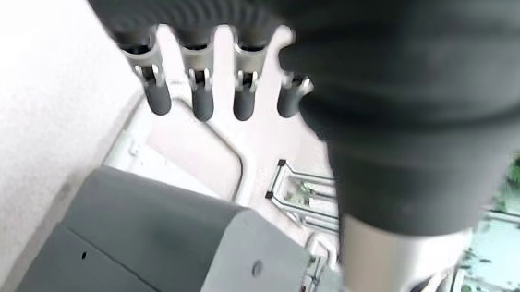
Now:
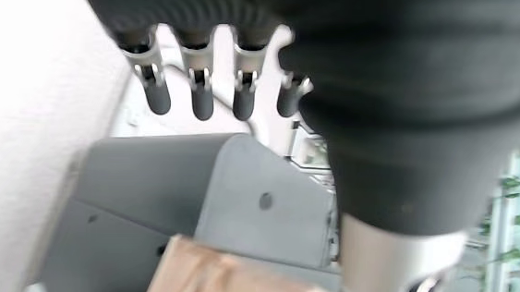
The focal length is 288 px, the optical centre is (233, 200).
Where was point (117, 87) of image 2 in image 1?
[124, 113]
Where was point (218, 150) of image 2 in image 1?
[224, 229]
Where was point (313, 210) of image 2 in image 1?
[294, 273]
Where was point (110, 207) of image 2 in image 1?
[106, 249]
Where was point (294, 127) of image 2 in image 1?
[280, 165]
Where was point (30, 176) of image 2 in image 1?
[20, 193]
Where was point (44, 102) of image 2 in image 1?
[48, 122]
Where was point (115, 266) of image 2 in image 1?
out of view
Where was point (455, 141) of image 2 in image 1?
on the gripper
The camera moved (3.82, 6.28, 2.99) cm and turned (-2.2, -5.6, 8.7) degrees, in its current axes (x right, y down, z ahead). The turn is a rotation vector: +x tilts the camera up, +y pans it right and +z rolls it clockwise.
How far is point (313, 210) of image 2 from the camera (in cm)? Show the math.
Match in image 1: (294, 273)
Lens distortion: small
Corrected for the turn = (294, 273) rotated by (2.2, 5.6, -8.7) degrees = (333, 251)
Parallax in y = 251 - 210 = 41 px
Pixels from centre = 251 - 200 = 51 px
Depth = (focal length × move down - pixels from centre × move ahead) / parallax = (288 × 6.28 - 51 × 2.99) / 41 = (1808.64 - 152.49) / 41 = 1656.15 / 41 = 40.4 cm
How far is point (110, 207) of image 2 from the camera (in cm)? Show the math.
Match in image 1: (106, 249)
Lens distortion: small
Corrected for the turn = (106, 249) rotated by (2.2, 5.6, -8.7) degrees = (147, 252)
Parallax in y = 252 - 207 = 45 px
Pixels from centre = 252 - 200 = 52 px
Depth = (focal length × move down - pixels from centre × move ahead) / parallax = (288 × 6.28 - 52 × 2.99) / 45 = (1808.64 - 155.48) / 45 = 1653.16 / 45 = 36.7 cm
